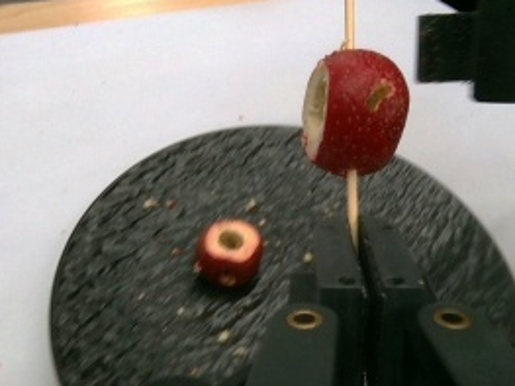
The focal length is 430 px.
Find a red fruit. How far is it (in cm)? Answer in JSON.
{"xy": [357, 100], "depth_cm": 8.5}
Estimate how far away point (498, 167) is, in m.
0.312
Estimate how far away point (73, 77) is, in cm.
29.3
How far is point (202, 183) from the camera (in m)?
0.228
